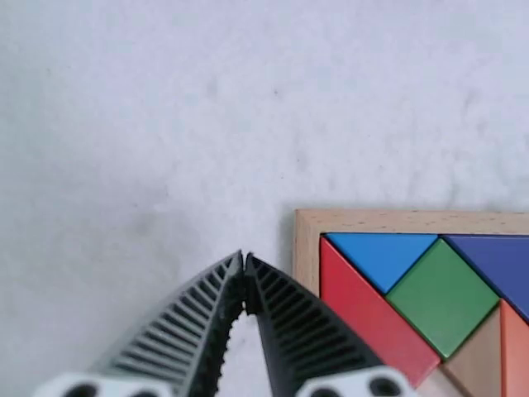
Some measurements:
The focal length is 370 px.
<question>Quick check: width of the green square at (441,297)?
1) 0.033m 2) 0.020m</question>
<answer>1</answer>
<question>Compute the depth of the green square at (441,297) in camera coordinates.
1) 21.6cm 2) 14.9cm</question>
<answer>2</answer>
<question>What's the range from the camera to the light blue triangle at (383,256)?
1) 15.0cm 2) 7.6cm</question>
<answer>1</answer>
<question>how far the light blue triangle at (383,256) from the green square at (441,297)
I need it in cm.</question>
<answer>2.8cm</answer>
